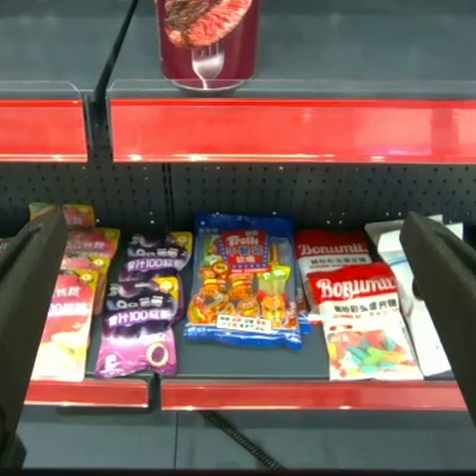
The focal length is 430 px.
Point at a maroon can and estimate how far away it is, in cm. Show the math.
Location: (209, 27)
Endpoints: (160, 45), (257, 45)
Span in the image = 257 - 160 = 97 px
Physical span ≈ 6.1 cm
Depth = focal length * physical span / span in the image = 430 * 6.1 / 97 = 27.0 cm
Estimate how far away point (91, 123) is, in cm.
29.1
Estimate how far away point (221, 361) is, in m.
0.60
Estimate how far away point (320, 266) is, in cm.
69.3
